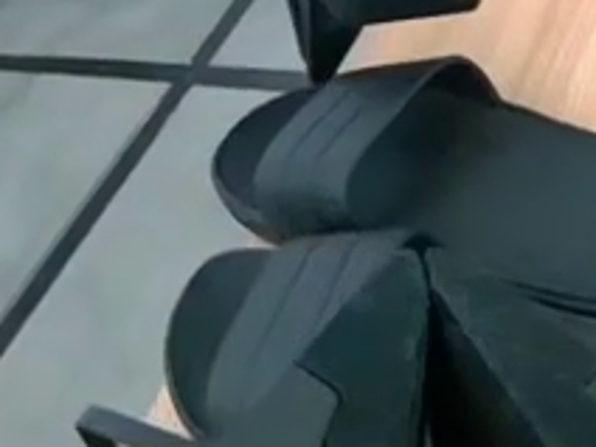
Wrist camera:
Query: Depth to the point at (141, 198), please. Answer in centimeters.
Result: Roughly 215.0 cm.
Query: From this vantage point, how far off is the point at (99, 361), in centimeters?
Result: Approximately 187.0 cm.
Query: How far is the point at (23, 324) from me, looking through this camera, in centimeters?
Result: It's 204.5 cm away.
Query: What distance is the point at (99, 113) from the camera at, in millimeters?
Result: The depth is 2464 mm.
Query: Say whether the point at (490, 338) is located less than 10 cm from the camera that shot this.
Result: yes
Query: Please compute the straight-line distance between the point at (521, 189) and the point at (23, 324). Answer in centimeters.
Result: Around 183.1 cm.
